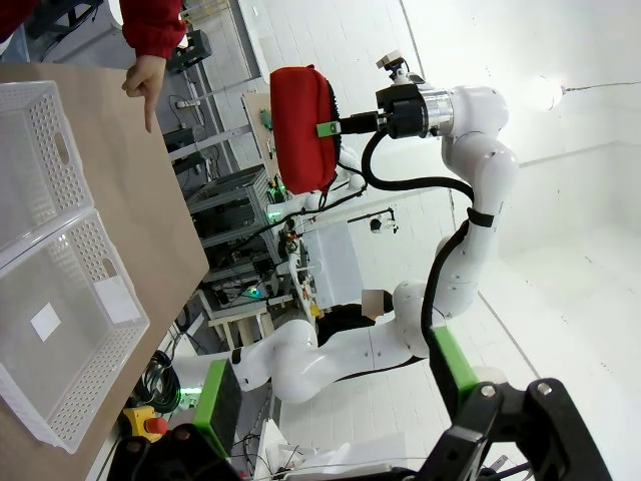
am i right that the surface at x=369, y=264 is further from camera than the pouch @ x=295, y=130
=> yep
Checking: how far is the surface at x=497, y=273 from my camera right now (metres)?
=> about 4.13 m
how far away is the surface at x=597, y=264 from the camera in this shot
In metres, please.
=> about 3.44 m
